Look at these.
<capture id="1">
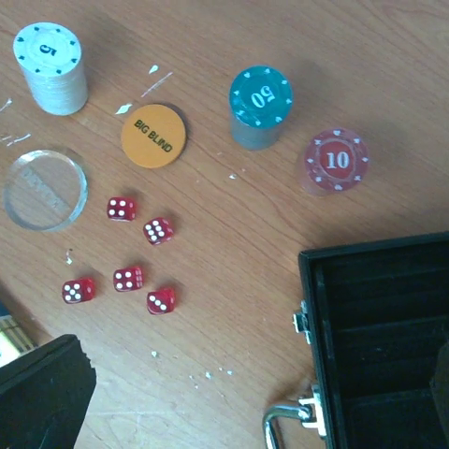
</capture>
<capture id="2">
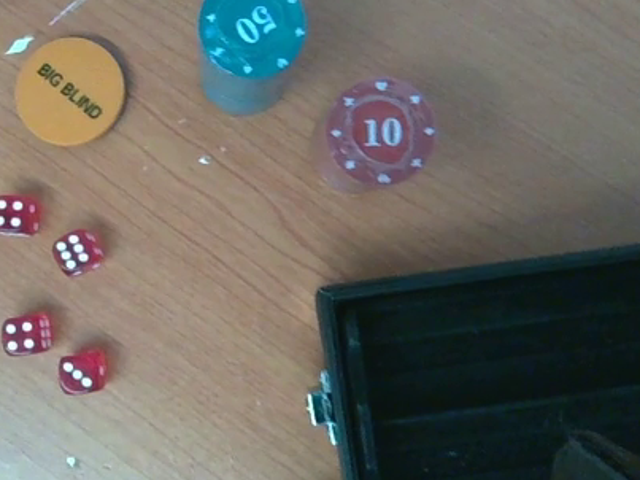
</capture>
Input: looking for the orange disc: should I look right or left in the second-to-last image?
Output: left
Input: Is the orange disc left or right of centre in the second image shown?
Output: left
